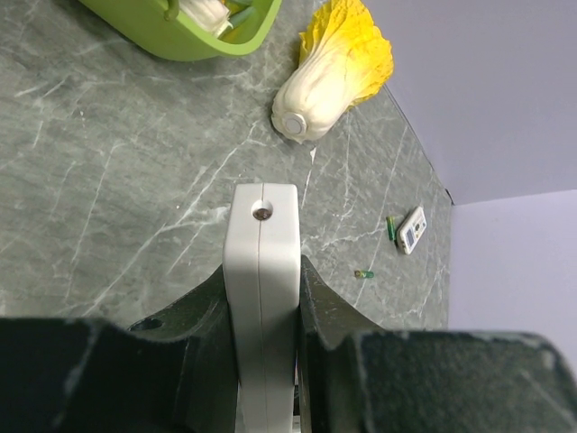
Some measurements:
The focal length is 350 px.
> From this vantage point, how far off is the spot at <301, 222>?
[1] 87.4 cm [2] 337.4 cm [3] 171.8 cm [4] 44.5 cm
4
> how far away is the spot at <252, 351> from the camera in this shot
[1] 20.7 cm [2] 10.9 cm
2
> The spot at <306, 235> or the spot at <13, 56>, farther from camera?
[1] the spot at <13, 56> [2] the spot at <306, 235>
2
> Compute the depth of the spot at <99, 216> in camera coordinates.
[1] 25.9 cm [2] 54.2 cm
1
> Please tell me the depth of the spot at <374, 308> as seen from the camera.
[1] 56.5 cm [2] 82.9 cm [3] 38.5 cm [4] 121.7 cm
1
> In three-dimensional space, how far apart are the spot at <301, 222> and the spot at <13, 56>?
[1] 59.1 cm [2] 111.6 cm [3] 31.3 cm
3
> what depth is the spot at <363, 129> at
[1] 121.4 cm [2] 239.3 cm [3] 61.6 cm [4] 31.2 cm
3
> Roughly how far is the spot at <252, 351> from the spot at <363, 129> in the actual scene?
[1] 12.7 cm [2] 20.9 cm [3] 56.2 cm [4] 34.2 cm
3
